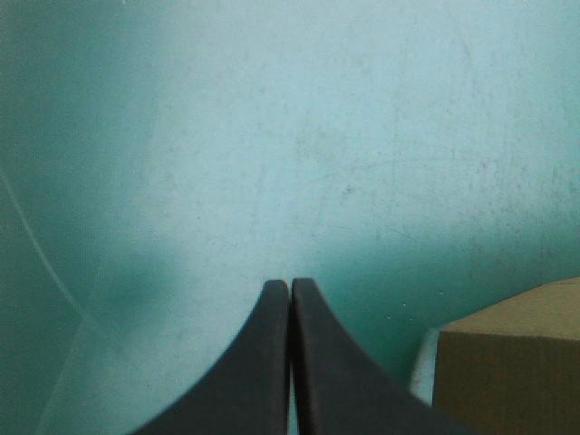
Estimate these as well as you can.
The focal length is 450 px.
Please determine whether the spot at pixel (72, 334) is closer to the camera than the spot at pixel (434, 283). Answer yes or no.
yes
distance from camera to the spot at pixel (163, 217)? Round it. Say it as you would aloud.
twenty-three centimetres
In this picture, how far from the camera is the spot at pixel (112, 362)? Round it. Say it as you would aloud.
twenty-two centimetres
